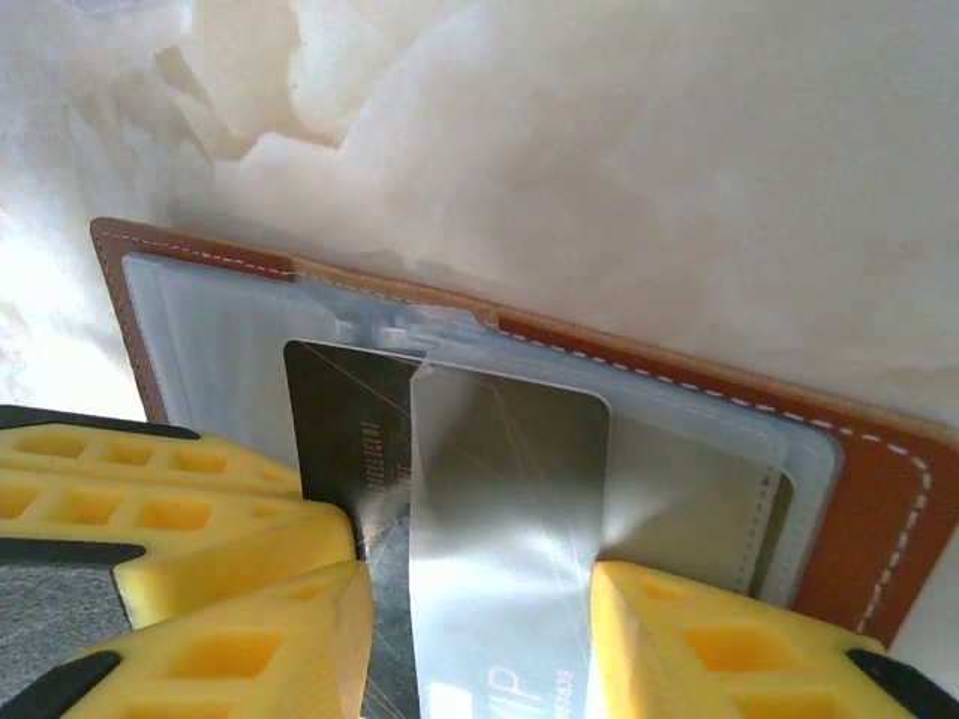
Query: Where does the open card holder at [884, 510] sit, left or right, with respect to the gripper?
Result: Hmm, right.
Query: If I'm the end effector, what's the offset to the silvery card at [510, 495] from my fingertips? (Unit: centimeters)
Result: 0.4 cm right, 1.5 cm up and 0.4 cm forward, relative to the hand.
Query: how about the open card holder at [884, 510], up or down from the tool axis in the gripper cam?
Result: Move the hand up.
